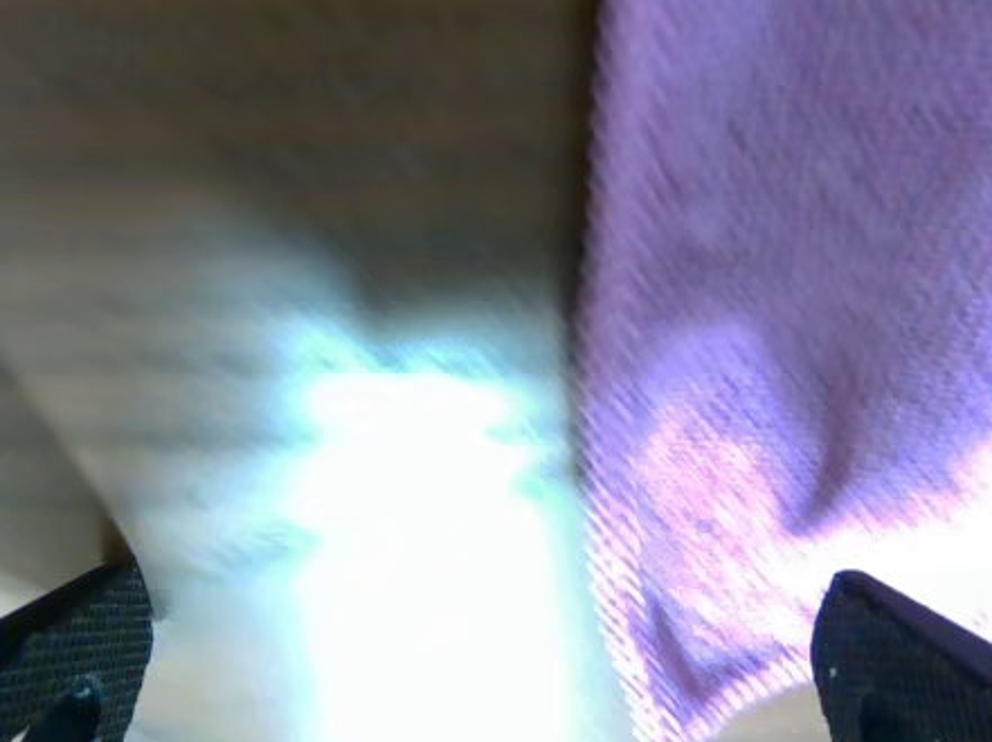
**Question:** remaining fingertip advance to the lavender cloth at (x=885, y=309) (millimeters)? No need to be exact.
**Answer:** Roughly 12 mm.

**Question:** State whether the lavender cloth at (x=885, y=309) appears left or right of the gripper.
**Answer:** Hmm, right.

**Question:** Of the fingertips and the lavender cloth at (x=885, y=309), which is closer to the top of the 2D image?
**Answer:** The lavender cloth at (x=885, y=309) is nearer the top of the 2D image than the fingertips.

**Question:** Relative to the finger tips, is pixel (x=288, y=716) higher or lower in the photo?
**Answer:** In the photo, pixel (x=288, y=716) appears lower than the finger tips.

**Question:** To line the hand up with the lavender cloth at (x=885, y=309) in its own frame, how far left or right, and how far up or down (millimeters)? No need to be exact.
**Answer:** The gripper should go 51 mm right and 37 mm up.

